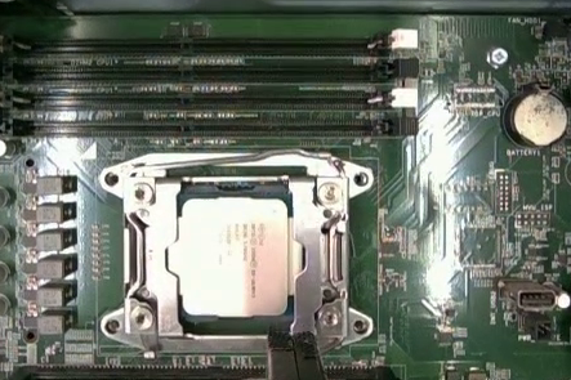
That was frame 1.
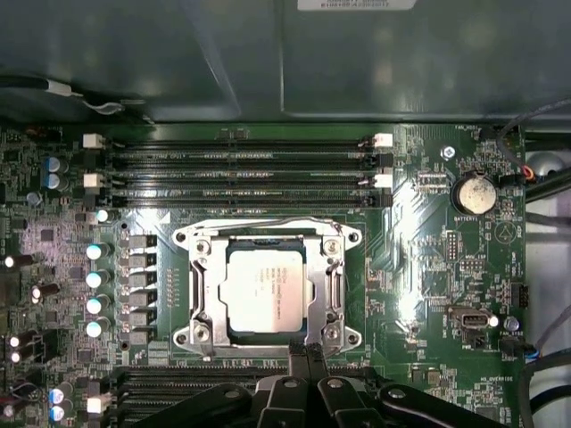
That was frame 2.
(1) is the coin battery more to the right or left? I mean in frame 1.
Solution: right
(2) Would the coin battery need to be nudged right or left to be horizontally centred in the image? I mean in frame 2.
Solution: left
